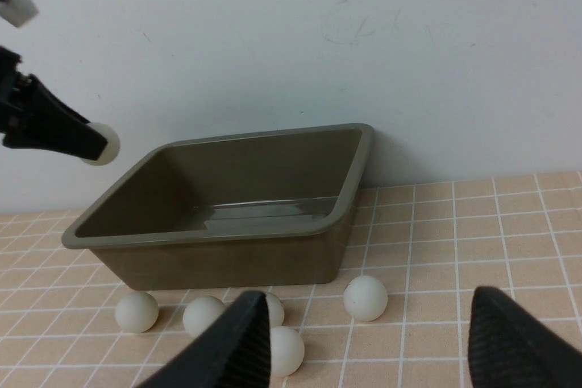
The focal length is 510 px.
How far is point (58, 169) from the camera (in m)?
0.770
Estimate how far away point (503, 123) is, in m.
0.605
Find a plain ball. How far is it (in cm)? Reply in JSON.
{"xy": [136, 309], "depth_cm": 50.3}
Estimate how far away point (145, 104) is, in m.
0.682
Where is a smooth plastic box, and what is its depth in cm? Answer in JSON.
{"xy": [224, 215], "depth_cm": 68.1}
